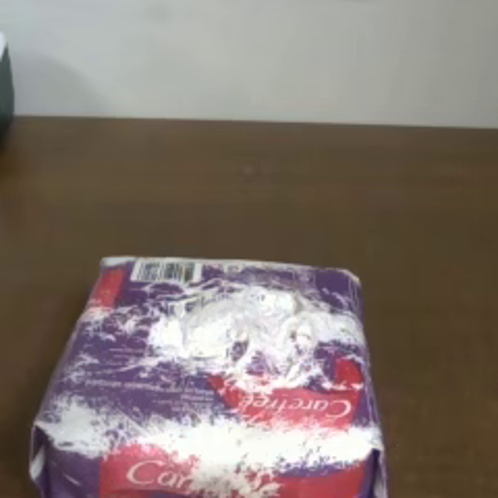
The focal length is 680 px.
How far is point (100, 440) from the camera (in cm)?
23.9
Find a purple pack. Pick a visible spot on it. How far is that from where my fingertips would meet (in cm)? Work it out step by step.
Where the fingertips would meet: at (225, 448), depth ≈ 9.5 cm
Purple pack: at (206, 432), depth ≈ 24.1 cm
Ahead = object depth − fingertip depth = 24.1 − 9.5 = 14.6 cm
Right of the fingertips ≈ -0.7 cm
Down from the fingertips ≈ 4.8 cm
Total distance = √(ahead² + right² + down²) = √(14.6² + (-0.7)² + 4.8²) = 15.4 cm
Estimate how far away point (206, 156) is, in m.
0.569
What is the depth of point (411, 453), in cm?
30.3
